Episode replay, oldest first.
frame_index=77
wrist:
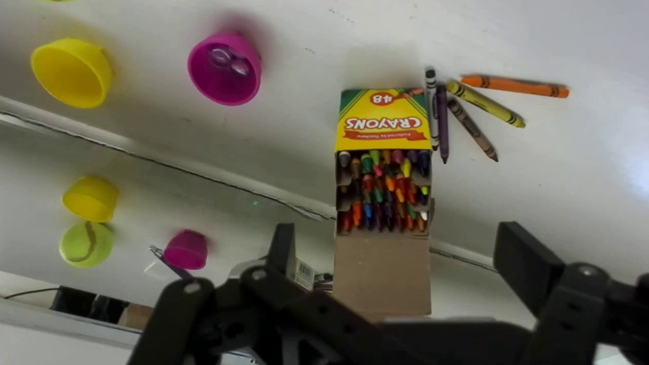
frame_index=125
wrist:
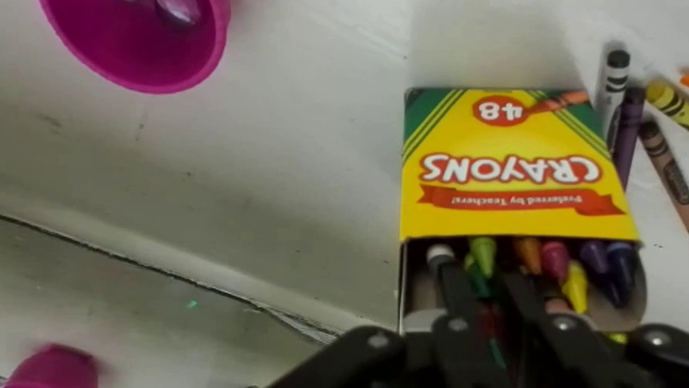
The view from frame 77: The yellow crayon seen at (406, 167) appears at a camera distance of 27.9 centimeters.
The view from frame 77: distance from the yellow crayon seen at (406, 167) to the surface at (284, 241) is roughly 16.5 centimeters
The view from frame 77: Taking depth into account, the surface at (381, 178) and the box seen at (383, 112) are 6.1 centimeters apart.
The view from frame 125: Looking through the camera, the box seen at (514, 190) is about 18.0 centimeters away.
